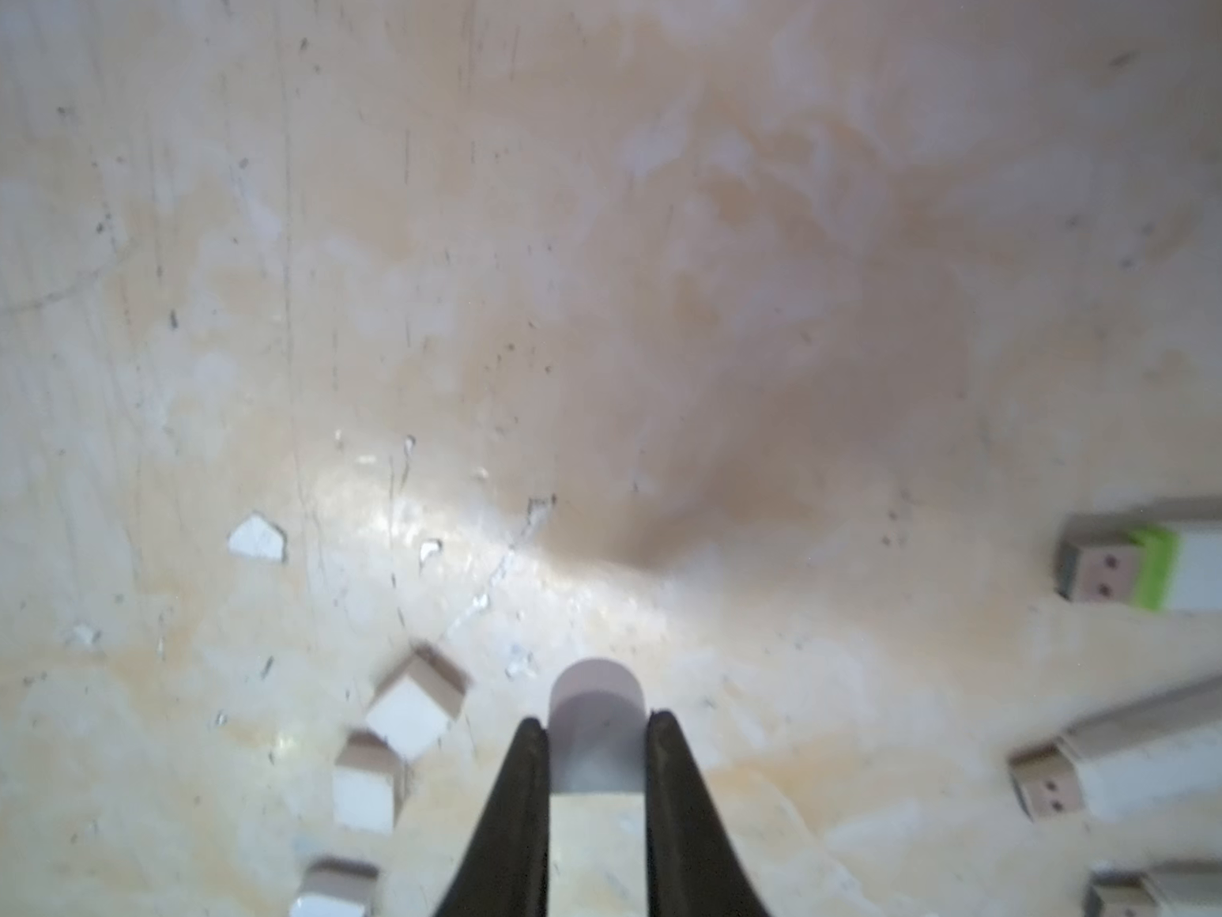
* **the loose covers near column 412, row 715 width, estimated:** 1.8 centimeters
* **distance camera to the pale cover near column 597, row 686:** 8.8 centimeters
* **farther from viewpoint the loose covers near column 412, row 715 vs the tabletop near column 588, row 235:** the loose covers
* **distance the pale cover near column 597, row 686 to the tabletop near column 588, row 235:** 7.6 centimeters
